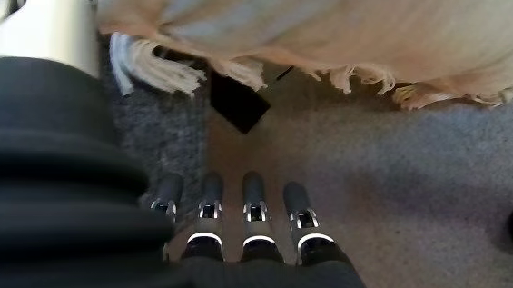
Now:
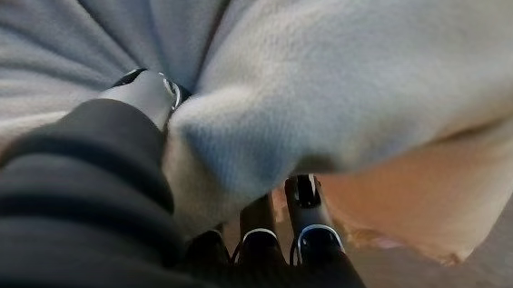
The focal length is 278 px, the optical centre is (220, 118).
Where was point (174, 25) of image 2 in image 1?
out of view
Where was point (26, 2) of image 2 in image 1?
out of view
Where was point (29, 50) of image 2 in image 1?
out of view
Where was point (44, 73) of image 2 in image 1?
out of view
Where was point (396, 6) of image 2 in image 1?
out of view
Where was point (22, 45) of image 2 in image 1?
out of view
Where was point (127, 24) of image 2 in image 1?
out of view
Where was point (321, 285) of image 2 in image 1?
on the gripper
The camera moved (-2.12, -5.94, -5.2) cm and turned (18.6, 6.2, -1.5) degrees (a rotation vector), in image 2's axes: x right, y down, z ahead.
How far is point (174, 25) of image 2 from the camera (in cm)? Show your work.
Same point in image 1: out of view, so can't triangulate
Depth by eye ~ 8.8 cm
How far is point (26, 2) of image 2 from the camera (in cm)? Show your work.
Same point in image 1: out of view, so can't triangulate
Depth by eye ~ 9.4 cm
